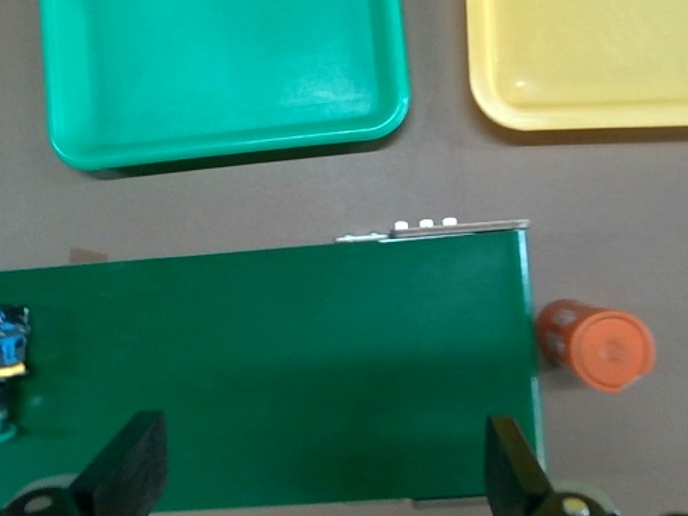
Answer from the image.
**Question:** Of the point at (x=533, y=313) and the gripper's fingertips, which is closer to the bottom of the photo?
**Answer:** The gripper's fingertips

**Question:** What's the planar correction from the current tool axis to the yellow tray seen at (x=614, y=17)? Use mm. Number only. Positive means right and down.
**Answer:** 188, -184

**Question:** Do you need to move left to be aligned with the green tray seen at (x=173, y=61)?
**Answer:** Yes

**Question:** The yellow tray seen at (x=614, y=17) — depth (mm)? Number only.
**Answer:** 381

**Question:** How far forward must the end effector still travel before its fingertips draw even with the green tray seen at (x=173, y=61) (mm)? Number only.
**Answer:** 255

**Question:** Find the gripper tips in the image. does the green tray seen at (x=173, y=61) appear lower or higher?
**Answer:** Higher

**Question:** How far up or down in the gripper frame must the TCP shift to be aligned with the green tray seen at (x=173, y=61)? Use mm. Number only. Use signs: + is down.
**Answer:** -157

